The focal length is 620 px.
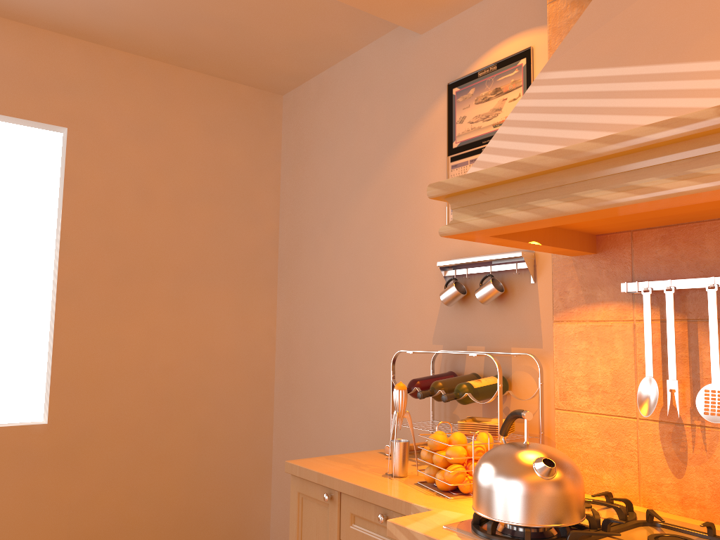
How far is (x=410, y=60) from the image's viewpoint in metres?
2.73

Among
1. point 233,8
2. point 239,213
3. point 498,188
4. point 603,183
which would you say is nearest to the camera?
point 603,183

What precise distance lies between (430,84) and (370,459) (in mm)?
1527

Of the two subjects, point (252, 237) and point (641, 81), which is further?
point (252, 237)

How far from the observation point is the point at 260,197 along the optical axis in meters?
3.50

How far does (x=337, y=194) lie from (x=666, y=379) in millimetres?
1890

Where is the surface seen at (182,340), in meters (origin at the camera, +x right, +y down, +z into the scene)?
(-0.90, 0.36, 3.17)

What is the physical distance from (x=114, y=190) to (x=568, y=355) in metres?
2.26

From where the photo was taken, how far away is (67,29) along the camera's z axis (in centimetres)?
289

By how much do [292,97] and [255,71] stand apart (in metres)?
0.30

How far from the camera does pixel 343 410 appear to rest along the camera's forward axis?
293cm

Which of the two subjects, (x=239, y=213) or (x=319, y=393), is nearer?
(x=319, y=393)

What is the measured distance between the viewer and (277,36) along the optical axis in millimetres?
2925

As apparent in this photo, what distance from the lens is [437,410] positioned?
7.98 ft

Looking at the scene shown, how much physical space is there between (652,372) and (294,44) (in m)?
2.23

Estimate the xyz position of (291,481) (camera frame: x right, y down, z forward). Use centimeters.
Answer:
(-23, 72, 212)

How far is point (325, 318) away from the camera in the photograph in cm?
311

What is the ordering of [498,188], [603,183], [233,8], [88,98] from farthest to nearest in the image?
1. [88,98]
2. [233,8]
3. [498,188]
4. [603,183]

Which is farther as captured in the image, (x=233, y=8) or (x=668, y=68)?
(x=233, y=8)

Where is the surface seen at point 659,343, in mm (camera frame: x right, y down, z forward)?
(769, 188, 1599)

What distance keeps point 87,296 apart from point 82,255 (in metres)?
0.19

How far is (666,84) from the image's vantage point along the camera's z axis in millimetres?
1176

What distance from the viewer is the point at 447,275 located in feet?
7.88
